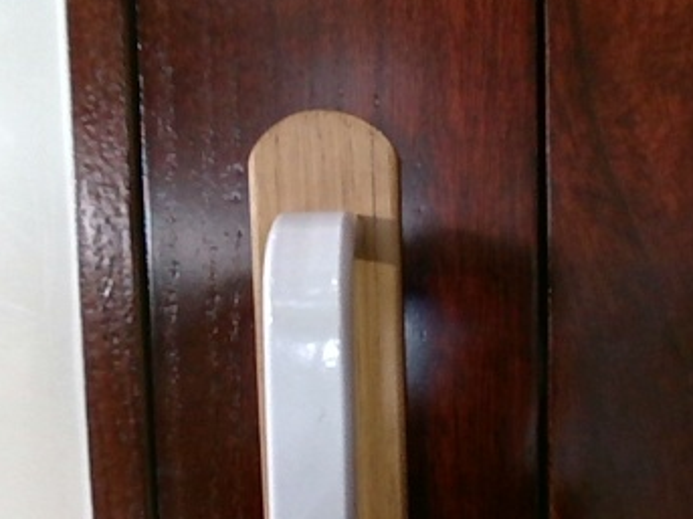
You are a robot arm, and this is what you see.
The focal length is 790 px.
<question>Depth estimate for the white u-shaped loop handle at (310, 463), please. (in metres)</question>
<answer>0.127m</answer>
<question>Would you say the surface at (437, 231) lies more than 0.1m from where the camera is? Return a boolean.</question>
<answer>true</answer>
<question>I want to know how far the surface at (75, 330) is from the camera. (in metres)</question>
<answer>0.165m</answer>
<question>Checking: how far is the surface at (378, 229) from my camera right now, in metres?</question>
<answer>0.152m</answer>
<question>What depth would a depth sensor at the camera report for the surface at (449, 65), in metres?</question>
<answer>0.154m</answer>
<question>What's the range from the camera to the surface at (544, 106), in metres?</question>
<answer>0.153m</answer>
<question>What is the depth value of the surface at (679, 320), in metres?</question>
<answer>0.147m</answer>
